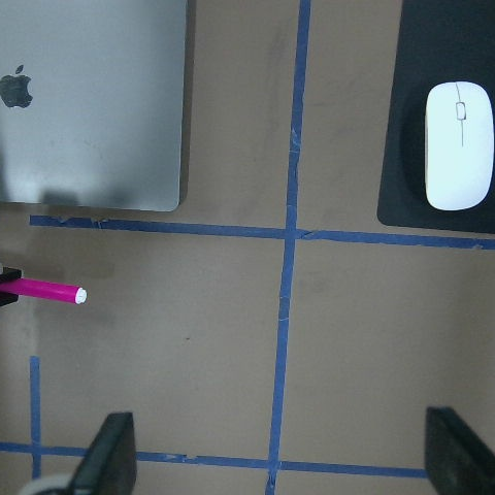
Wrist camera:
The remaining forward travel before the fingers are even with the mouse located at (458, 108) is 26.8 centimeters.
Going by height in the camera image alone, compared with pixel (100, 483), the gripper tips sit higher.
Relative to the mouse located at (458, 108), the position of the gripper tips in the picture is lower.
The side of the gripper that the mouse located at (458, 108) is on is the right.
